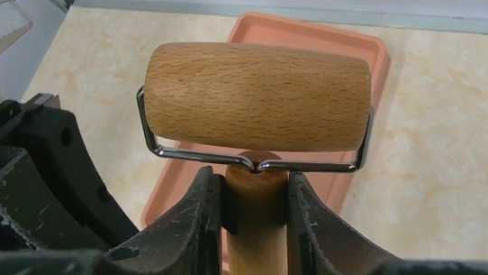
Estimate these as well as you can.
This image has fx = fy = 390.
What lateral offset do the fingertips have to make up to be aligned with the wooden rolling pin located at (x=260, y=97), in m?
right 0.002 meters
